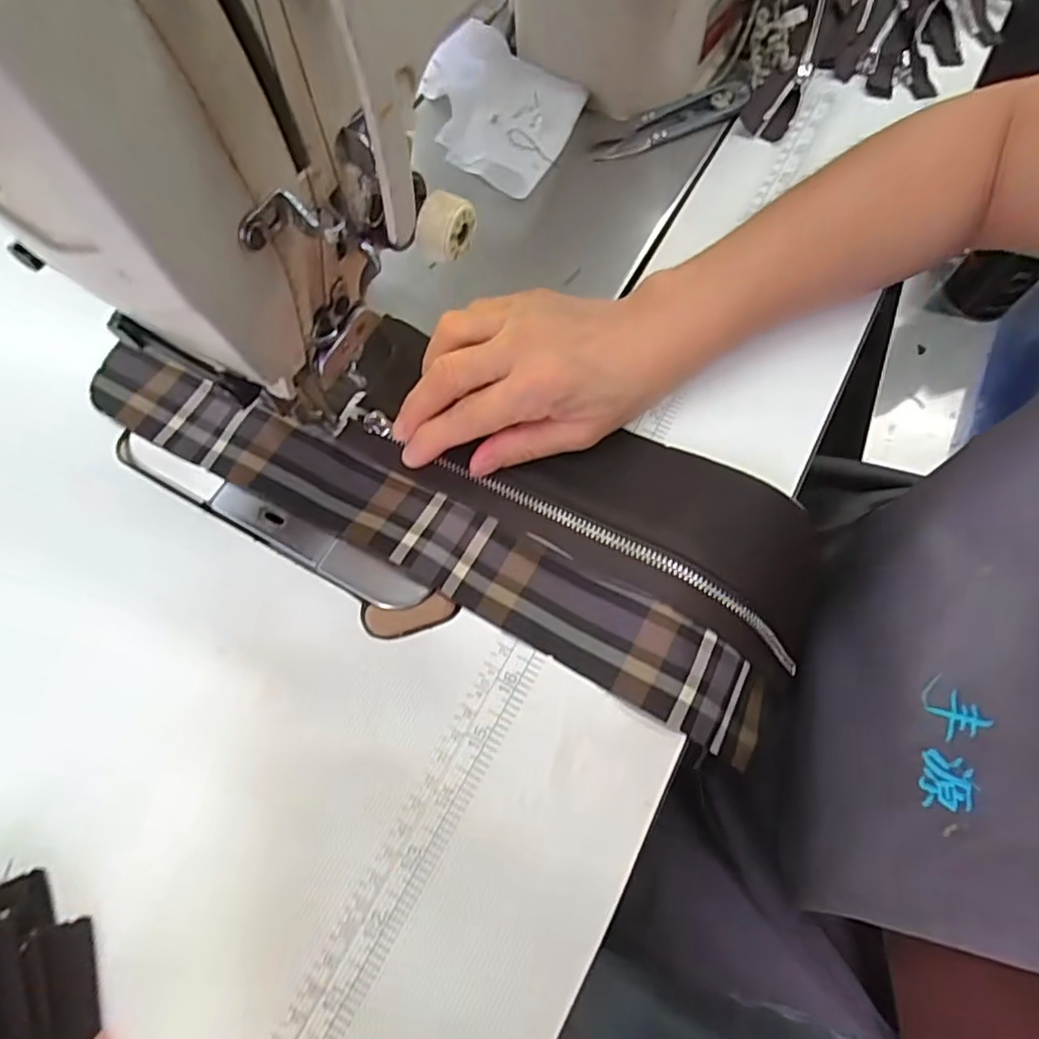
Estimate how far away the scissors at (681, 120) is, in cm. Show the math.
Opposite edges: (593, 158), (751, 90)
Physical size across the view ≈ 10.4 cm
Apparent size = sqrt((751 - 593)^2 + (158 - 90)^2) = 172 px
Focal length ≈ 630 px
Distance from the camera = focal length * physical size / apparent size = 630 * 10.4 / 172 = 38.1 cm
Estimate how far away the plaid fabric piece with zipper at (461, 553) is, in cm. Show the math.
Opposite edges: (113, 317), (784, 683)
Physical size across the view ≈ 37.7 cm
Apparent size = sqrt((784 - 113)^2 + (683 - 317)^2) = 764 px
Distance from the camera = focal length * physical size / apparent size = 630 * 37.7 / 764 = 31.1 cm
